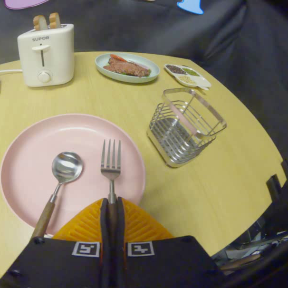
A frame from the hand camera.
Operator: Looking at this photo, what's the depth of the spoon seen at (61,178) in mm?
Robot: Depth: 181mm.
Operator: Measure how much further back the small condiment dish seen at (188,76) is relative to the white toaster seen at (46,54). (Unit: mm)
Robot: Depth difference is 271mm.
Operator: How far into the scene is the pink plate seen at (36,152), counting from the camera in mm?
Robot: About 194mm from the camera.
